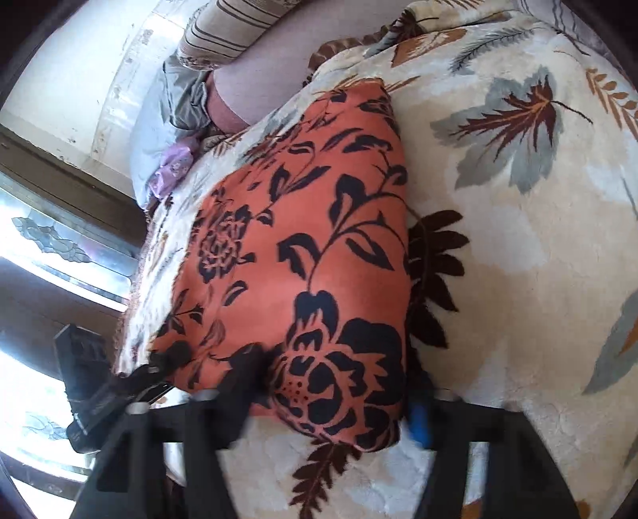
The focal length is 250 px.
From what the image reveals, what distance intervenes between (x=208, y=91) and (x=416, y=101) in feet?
1.88

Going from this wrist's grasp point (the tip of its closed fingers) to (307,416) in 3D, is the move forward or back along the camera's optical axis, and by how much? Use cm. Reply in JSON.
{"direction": "back", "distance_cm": 4.1}

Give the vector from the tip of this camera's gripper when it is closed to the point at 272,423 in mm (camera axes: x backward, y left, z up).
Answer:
(-20, 37, -63)

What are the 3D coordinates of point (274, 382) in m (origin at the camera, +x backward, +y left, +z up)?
(-0.103, 0.022, -0.046)

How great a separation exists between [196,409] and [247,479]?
14.1 cm

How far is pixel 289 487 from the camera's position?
0.399 ft

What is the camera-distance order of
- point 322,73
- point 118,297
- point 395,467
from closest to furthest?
point 395,467 < point 322,73 < point 118,297

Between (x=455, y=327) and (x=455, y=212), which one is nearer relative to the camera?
(x=455, y=327)

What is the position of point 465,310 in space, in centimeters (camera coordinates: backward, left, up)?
(-11.0, -7.3, -1.5)

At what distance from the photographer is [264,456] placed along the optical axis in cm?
14.3

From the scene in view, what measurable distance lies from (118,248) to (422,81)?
1.37 meters

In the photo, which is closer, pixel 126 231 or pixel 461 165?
pixel 461 165

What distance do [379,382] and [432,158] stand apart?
0.17 metres

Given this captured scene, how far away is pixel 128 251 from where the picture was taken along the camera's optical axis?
3.184 ft

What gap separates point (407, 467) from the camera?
9.3cm

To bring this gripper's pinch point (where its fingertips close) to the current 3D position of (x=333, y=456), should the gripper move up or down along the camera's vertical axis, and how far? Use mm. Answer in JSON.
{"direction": "down", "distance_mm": 65}

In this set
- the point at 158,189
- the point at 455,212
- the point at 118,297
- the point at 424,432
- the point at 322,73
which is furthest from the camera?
the point at 118,297

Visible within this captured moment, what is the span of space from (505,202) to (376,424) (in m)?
0.14

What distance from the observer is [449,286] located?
120mm

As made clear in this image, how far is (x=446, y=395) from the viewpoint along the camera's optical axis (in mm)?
75

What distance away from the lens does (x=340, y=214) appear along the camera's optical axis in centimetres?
11.6

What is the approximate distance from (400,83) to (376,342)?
306 millimetres

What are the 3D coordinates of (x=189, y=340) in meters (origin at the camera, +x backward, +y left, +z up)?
(-0.169, 0.105, -0.046)

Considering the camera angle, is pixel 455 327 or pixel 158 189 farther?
pixel 158 189

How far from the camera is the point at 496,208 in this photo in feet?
0.38

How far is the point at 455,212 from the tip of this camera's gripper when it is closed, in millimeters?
114

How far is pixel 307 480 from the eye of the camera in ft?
0.39
